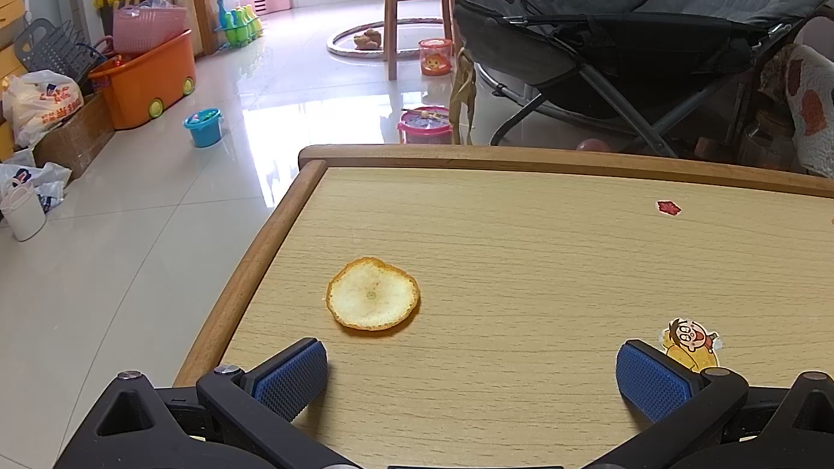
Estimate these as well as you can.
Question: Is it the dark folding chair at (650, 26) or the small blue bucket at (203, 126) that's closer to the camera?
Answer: dark folding chair

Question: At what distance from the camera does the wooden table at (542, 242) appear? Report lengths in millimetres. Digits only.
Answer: 224

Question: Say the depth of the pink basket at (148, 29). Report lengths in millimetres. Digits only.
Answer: 1340

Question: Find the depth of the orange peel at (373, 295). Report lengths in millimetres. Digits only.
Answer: 188

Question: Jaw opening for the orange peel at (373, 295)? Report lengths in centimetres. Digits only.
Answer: 4.1

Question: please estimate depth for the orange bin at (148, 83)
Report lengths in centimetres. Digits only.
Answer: 144.3

